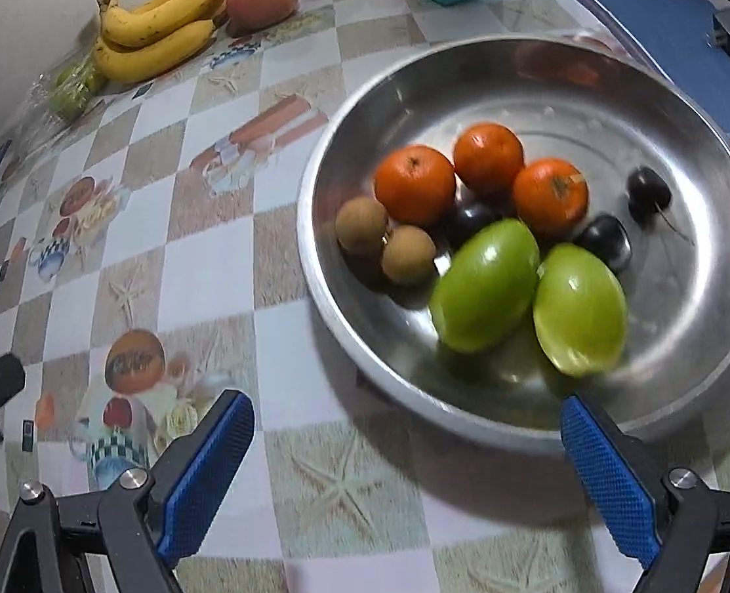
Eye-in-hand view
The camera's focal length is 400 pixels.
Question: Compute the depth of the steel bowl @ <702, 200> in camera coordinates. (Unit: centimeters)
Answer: Approximately 15.5 centimeters.

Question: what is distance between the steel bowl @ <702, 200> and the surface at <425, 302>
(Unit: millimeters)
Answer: Looks like 163 millimeters.

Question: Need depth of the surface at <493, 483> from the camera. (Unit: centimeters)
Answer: Estimated at 14.4 centimeters.

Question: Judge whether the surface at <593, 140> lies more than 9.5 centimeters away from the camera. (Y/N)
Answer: Y

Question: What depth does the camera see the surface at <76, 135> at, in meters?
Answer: Depth: 0.341 meters.

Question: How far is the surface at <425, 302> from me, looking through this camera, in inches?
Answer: It's about 7.1 inches away.

